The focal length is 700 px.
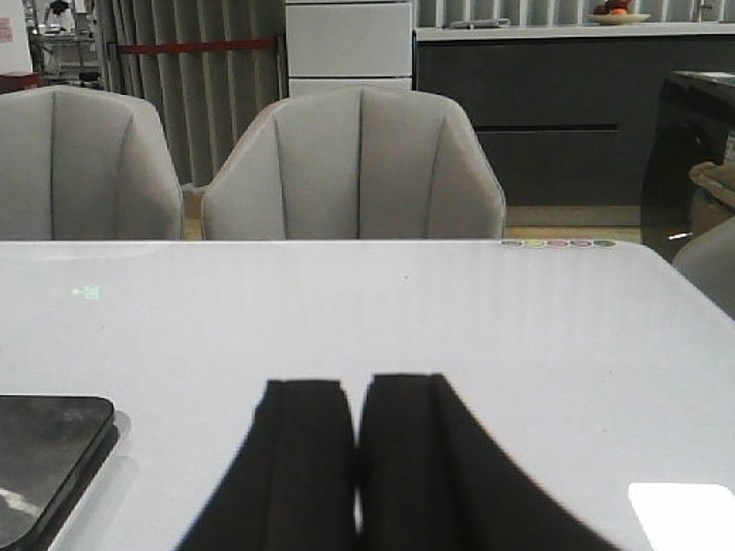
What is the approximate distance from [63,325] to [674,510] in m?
0.535

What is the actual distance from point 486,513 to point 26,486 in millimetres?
359

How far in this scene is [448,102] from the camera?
1157 mm

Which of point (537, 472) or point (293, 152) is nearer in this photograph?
point (537, 472)

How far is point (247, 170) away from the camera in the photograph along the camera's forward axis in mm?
1127

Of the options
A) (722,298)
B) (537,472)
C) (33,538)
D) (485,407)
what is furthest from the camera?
(722,298)

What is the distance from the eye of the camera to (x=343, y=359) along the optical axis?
1.961ft

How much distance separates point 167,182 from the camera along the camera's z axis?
43.06 inches

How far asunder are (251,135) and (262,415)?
107.4cm

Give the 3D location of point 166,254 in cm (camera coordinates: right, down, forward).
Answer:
(-24.9, -2.6, 85.6)

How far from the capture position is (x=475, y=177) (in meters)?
1.061

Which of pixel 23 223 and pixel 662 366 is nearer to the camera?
pixel 662 366

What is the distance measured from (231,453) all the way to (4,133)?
0.942 metres

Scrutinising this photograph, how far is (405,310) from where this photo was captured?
69.1 centimetres

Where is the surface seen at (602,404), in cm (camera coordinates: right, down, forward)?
(17.4, 9.5, 53.3)

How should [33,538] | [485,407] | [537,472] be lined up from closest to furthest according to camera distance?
[33,538] → [537,472] → [485,407]

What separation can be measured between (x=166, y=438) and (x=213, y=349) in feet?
0.450

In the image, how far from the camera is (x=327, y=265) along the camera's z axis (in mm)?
813

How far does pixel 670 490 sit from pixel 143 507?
12.47 inches

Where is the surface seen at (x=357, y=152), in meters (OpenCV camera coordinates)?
(-0.017, -0.212, 1.190)

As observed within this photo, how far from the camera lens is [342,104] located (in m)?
1.189

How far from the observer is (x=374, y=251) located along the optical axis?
0.854 metres

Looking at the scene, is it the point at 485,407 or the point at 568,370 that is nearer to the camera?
the point at 485,407
